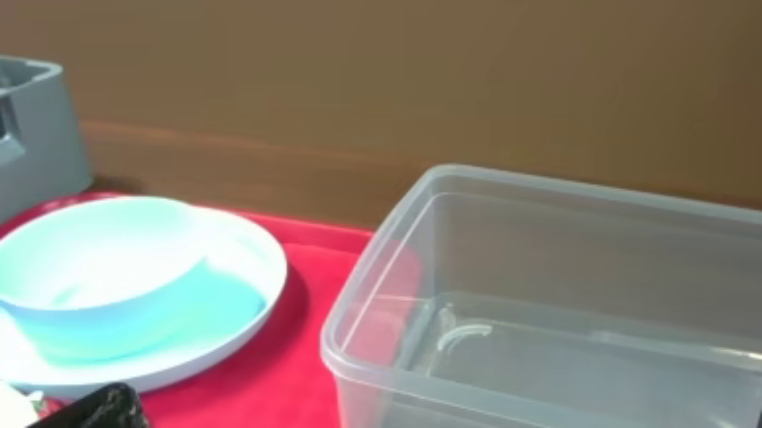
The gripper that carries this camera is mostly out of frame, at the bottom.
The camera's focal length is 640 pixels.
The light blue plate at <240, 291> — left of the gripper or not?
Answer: yes
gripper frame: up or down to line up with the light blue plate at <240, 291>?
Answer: Go down.
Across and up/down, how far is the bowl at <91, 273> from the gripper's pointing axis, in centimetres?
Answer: Move 23.5 cm to the left and 15.4 cm down.
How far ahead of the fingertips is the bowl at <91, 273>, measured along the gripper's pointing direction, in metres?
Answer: About 0.276 m.
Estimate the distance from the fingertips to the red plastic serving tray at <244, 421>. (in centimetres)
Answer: About 26.2 cm straight-line.
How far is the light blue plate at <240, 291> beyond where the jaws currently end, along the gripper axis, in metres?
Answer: About 0.262 m, forward only.
